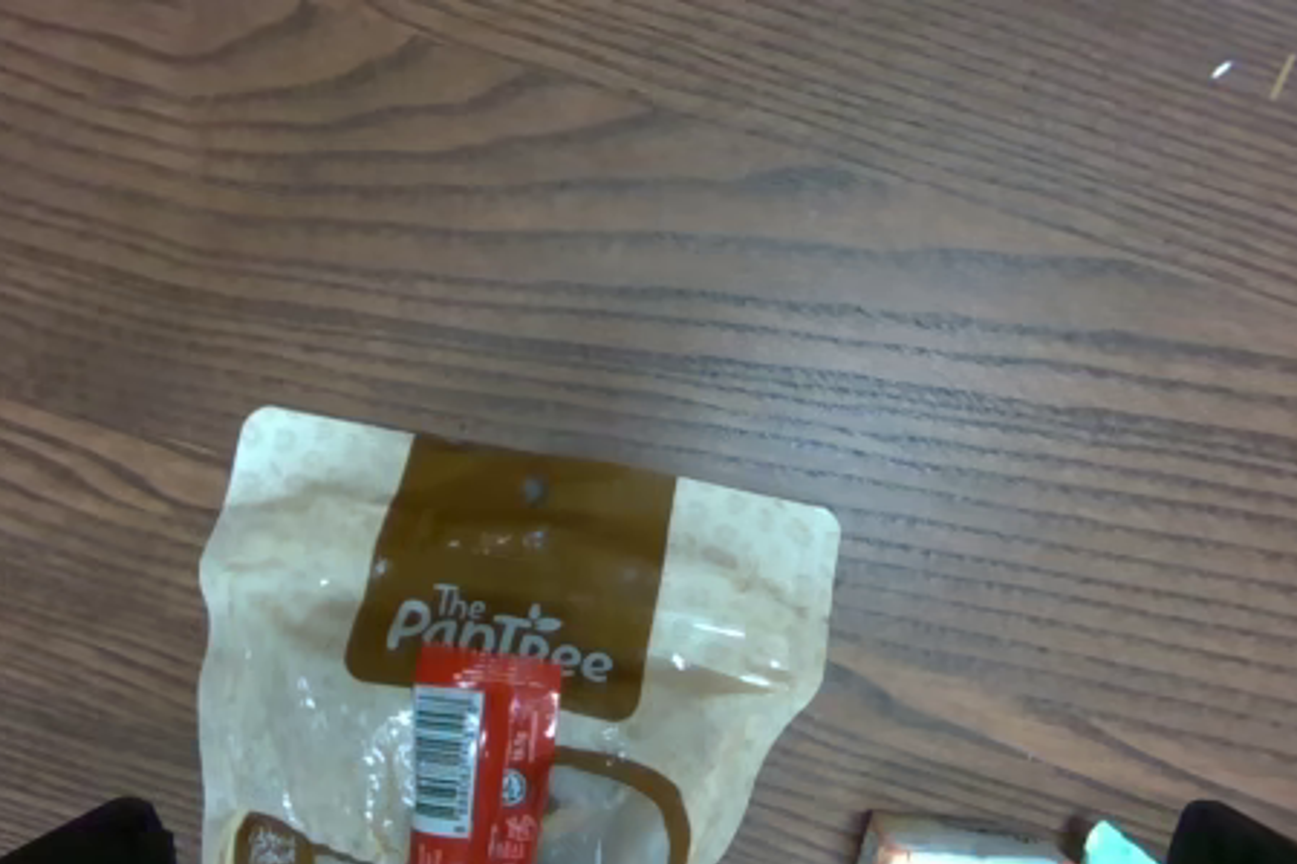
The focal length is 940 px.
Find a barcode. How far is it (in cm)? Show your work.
Position in the image: (443, 706)
Opposite edges: (447, 689), (447, 836)
Apparent span = 836 - 689 = 147 px
Actual span ≈ 3.3 cm
Distance = focal length · actual span / apparent span = 940 · 3.3 / 147 = 21.1 cm
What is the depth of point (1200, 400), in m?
0.249
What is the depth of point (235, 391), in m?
0.242
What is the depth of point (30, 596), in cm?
24.2
